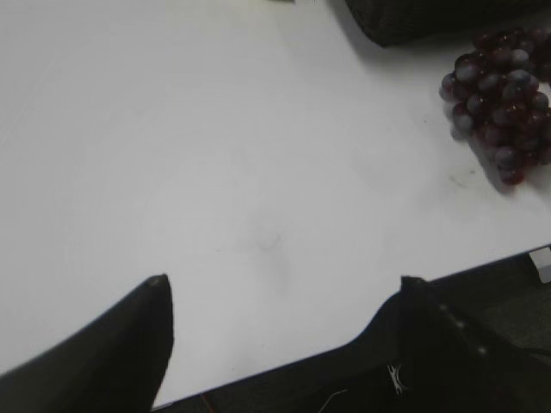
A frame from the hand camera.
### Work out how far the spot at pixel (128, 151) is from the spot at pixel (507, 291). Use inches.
About 41.2 inches apart.

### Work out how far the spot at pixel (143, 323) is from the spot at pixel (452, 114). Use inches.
About 13.2 inches apart.

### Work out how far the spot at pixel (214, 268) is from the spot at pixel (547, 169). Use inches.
About 11.2 inches apart.

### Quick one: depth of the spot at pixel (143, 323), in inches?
Close to 3.8 inches.

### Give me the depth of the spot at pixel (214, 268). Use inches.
I'd estimate 12.3 inches.

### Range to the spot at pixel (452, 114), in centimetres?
36.4 centimetres or so.

